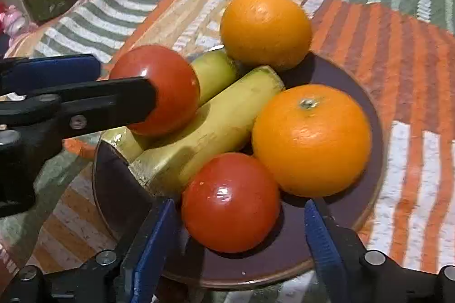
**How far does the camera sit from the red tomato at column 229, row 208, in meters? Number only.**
0.116

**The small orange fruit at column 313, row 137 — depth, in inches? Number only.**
5.0

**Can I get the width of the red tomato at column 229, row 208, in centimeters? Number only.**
4.2

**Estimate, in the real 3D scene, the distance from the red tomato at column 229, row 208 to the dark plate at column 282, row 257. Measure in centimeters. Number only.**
3.8

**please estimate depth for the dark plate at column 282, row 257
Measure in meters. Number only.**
0.123

